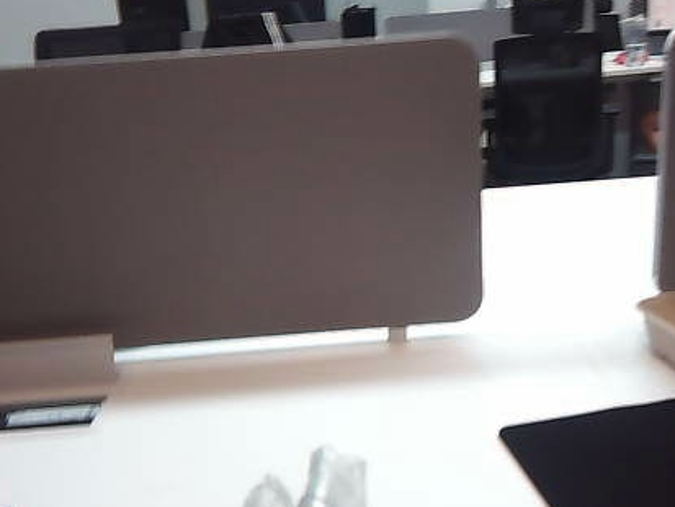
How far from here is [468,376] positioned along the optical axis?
786 mm

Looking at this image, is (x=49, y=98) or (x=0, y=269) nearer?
(x=49, y=98)

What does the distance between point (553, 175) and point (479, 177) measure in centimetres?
253.2

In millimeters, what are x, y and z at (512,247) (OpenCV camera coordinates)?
(282, -9, 1188)

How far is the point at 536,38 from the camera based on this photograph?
3.052 meters

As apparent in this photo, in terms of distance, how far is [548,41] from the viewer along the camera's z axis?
3.055m

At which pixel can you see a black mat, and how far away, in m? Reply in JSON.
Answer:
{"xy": [646, 506], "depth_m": 0.563}

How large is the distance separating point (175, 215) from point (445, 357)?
33.7 centimetres

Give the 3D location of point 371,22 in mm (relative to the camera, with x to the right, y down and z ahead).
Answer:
(162, -1094, 3492)

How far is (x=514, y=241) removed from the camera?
1225 mm

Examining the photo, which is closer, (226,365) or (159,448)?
(159,448)

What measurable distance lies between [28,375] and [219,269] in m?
0.239

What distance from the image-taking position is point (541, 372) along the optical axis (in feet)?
2.575

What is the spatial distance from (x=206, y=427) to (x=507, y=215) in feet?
2.672

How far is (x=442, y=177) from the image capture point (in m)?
0.800

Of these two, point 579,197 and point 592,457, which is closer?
point 592,457

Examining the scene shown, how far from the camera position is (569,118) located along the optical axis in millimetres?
3130

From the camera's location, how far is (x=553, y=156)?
3.168 metres
